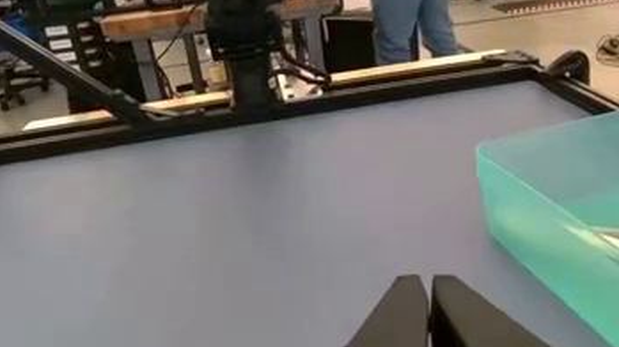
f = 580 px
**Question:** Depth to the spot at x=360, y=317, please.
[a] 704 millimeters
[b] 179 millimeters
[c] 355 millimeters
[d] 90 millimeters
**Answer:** [c] 355 millimeters

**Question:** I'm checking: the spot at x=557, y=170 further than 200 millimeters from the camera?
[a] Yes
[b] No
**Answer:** [a] Yes

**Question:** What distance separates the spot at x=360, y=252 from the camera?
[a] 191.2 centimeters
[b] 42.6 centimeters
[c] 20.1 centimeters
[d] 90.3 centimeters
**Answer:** [b] 42.6 centimeters

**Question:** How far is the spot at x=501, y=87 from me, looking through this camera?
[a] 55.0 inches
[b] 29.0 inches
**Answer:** [b] 29.0 inches

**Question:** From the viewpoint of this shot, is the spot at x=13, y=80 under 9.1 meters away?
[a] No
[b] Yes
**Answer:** [b] Yes

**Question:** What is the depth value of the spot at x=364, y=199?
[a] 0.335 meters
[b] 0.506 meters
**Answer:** [b] 0.506 meters

